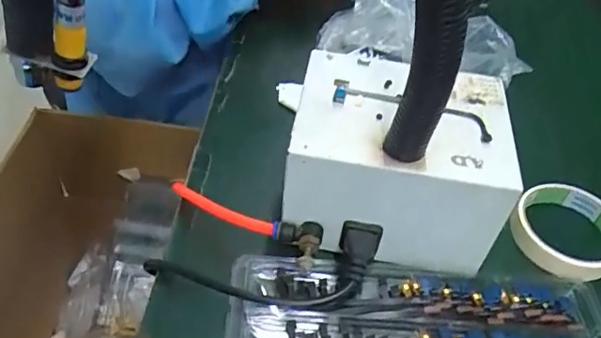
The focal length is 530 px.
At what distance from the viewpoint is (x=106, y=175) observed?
0.82 meters

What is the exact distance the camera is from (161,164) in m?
0.82

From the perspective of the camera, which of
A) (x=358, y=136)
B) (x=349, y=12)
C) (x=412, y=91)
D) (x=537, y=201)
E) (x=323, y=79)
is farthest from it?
(x=349, y=12)

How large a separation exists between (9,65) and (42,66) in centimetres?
2.7

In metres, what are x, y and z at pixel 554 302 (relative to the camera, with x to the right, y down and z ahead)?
(0.190, 0.100, 0.393)

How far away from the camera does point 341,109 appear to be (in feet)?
1.27

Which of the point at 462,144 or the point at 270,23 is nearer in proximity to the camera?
the point at 462,144

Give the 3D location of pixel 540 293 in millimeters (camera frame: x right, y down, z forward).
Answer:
(182, 95, 400)

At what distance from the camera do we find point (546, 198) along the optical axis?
1.531 feet

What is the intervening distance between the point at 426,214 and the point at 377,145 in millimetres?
63

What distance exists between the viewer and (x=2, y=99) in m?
0.36

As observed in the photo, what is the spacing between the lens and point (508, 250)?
0.44 m

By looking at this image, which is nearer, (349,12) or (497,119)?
(497,119)

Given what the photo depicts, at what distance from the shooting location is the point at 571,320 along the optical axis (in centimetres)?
38.4

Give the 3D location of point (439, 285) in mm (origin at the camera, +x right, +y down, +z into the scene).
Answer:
(104, 88, 394)

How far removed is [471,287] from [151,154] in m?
0.55

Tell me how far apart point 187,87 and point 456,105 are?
1.560ft

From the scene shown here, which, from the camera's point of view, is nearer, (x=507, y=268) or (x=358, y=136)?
(x=358, y=136)

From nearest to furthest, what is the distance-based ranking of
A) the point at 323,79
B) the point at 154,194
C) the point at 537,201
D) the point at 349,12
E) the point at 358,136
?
the point at 358,136 < the point at 323,79 < the point at 537,201 < the point at 349,12 < the point at 154,194

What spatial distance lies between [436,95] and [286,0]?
38.4 centimetres

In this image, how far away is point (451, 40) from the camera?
11.09 inches

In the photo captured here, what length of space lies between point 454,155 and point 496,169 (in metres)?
0.03

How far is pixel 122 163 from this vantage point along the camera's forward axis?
0.81 m
